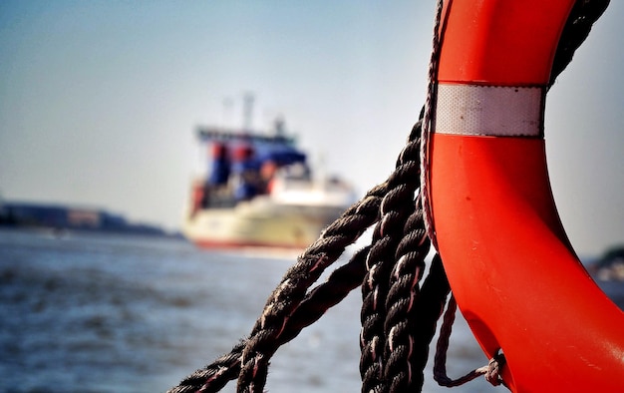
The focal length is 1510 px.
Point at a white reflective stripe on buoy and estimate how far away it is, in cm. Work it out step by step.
Location: (489, 110)
Edge pixels: (436, 109), (543, 112)
Size in the image = √((543 - 436)² + (112 - 109)²) = 107 px
Physical size ≈ 14.0 cm
Distance from the camera = focal length × physical size / size in the image = 1510 × 14.0 / 107 = 197.6 cm
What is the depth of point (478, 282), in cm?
195.6
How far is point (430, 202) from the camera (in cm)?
196.3
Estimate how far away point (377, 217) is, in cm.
197.6
